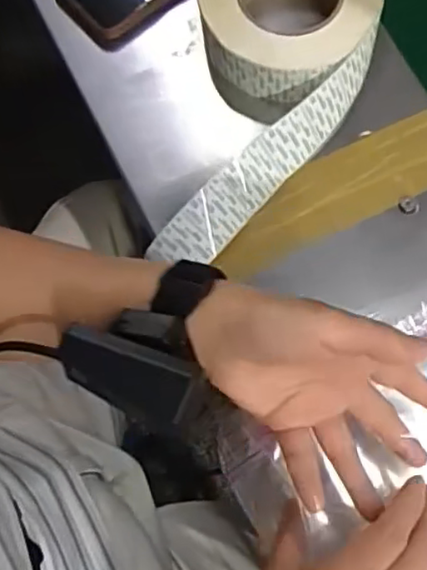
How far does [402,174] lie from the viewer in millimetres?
464

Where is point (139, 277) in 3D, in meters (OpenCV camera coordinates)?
(-0.038, -0.003, 0.338)

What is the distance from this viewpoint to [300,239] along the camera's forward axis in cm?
45.3

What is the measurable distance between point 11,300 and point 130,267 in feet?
0.240

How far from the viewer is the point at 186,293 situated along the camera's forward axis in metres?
0.327

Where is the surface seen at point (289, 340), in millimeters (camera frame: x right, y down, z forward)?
(39, 28, 309)

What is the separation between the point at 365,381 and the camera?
1.141 feet

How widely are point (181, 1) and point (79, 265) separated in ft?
0.891

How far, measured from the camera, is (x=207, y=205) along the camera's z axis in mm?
442

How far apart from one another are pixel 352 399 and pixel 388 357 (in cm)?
5.7

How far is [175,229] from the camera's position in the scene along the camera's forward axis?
447 millimetres

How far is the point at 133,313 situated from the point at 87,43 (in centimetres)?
29.8

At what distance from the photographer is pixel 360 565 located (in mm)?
307

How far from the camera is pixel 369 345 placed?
30.1 cm

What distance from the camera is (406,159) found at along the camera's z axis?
466 mm

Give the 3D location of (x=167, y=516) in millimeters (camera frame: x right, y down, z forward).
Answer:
(-41, 215, 578)
